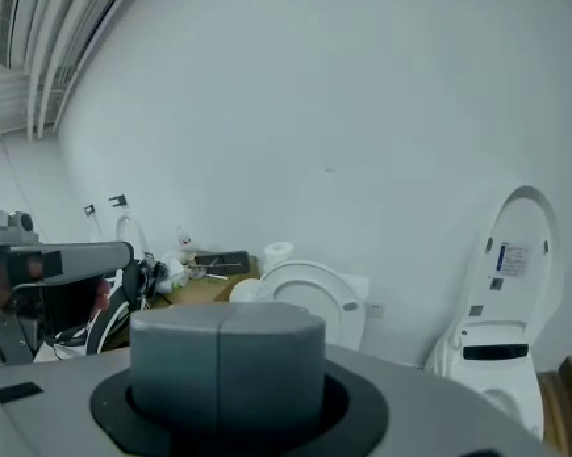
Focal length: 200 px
Am I right that the point at [97, 151] is closer to the camera than the point at [405, 361], or not? Write 1 for yes and 0 for no.
0

Please estimate how far the point at [136, 183] lies from the point at [95, 202]. In cm, please. Roughly is fine. Spell it out.
One hundred twenty-four centimetres.

Does the point at [329, 162] lie beyond 50 centimetres of the camera? Write 1 for yes and 0 for no.
1

What's the depth to the point at [136, 183]? In cm, please. Roughly is fine. Spell it out.
One hundred twenty-two centimetres.

How far into the scene is the point at [322, 131], counting from the camera? In cm, please. Roughly is fine. Spell it out.
Sixty-nine centimetres.

In terms of distance to the camera, which is greater: the point at [95, 202] or the point at [107, 288]?
The point at [95, 202].

